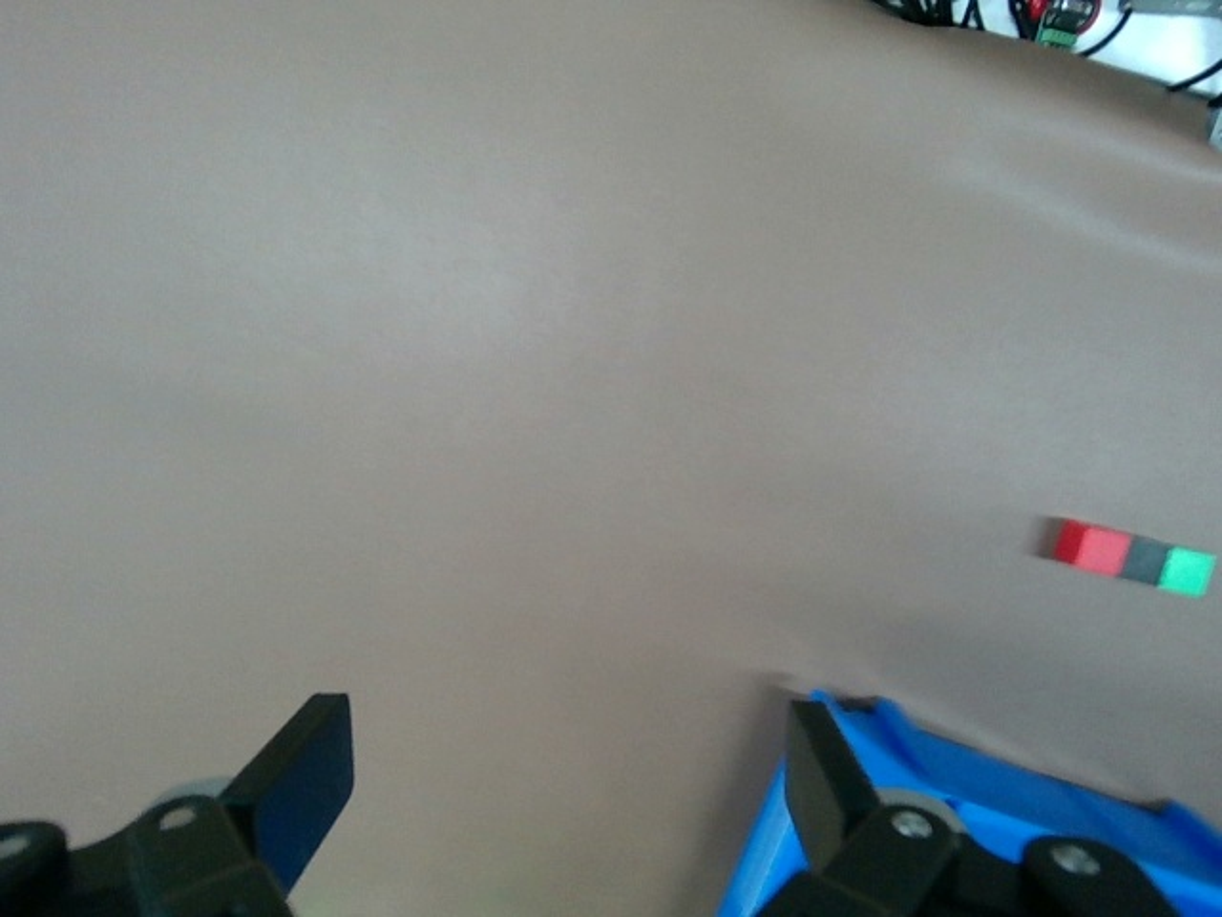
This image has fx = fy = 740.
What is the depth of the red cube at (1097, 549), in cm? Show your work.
True size ≈ 5.6 cm
Edge pixels: (1059, 540), (1125, 556)
Size in the image = √((1125 − 1059)² + (556 − 540)²) = 68 px
Depth = focal length × true size ÷ size in the image = 740 × 5.6 ÷ 68 = 60.9 cm
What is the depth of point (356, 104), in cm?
61.2
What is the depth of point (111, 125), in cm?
62.8
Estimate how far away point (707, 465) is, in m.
0.630
